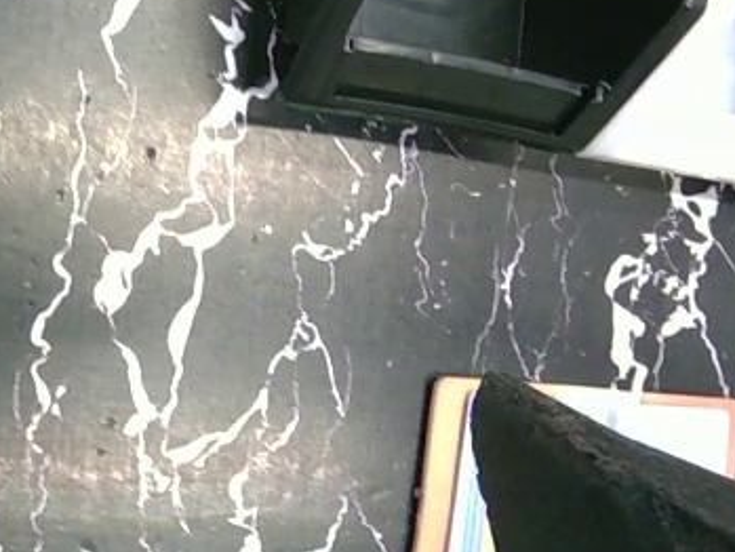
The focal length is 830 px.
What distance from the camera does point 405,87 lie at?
0.892 ft

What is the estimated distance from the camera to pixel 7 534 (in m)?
0.252

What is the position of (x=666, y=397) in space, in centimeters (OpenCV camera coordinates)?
(12.6, 5.2, 37.6)

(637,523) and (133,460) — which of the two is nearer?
(637,523)

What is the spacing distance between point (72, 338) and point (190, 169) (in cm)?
6.9

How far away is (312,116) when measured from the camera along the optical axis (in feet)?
0.977

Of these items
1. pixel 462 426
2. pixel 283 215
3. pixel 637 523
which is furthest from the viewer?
pixel 462 426

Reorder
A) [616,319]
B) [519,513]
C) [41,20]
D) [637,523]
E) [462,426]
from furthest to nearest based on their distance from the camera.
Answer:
[616,319] → [462,426] → [41,20] → [519,513] → [637,523]

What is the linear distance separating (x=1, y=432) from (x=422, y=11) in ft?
0.695

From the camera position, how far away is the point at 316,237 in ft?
0.987

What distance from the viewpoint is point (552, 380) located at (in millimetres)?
354

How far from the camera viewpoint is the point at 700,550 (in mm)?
82

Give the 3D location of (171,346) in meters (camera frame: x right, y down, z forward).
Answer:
(-0.067, 0.024, 0.276)

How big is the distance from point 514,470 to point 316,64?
0.157 metres

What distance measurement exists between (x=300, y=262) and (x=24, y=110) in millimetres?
108

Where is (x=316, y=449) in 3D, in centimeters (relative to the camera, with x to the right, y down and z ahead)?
(-1.9, 6.4, 30.4)

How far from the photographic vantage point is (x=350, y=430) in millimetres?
310

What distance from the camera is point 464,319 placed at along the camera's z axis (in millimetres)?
332

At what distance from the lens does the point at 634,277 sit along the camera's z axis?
372mm

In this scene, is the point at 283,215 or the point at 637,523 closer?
the point at 637,523

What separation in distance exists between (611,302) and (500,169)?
3.09 inches

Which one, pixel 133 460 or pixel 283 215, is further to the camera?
pixel 283 215

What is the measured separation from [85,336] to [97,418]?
0.092 feet
